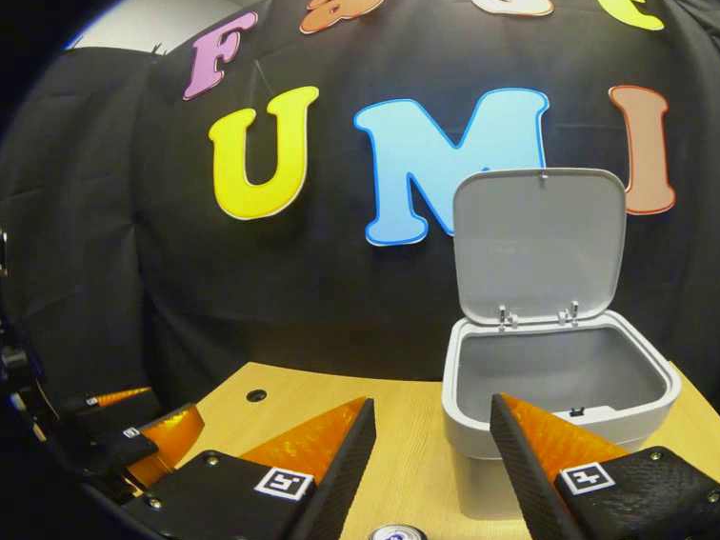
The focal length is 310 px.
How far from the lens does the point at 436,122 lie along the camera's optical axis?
0.46m

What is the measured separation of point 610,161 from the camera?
1.190ft

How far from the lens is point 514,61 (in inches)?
14.61

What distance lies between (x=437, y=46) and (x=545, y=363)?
25.00 inches

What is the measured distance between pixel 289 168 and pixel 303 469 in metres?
0.57

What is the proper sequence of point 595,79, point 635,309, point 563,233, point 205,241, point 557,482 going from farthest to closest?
point 205,241 → point 635,309 → point 595,79 → point 563,233 → point 557,482

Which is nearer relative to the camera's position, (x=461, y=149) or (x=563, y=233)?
(x=563, y=233)

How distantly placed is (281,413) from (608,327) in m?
0.62

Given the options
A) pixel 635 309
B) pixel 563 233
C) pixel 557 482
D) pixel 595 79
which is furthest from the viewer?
pixel 635 309

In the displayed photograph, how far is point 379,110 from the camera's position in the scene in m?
0.48

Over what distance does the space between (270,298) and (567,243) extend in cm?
60.9

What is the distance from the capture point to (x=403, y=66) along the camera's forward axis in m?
0.45

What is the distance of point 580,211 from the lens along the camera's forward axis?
0.786 feet

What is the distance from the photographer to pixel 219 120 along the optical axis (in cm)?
58.5

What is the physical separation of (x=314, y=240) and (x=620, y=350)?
21.60 inches

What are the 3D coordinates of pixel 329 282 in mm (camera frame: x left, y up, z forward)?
(64, -28, 621)

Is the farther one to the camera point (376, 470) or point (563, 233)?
point (376, 470)

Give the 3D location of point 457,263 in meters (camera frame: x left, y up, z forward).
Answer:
(-0.102, 0.008, 0.308)

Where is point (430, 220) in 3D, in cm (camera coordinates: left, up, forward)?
(-12.1, 9.8, 51.0)

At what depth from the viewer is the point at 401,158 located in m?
0.49

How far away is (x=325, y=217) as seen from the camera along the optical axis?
0.58 m

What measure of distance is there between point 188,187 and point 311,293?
449mm

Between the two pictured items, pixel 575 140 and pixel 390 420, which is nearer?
pixel 575 140
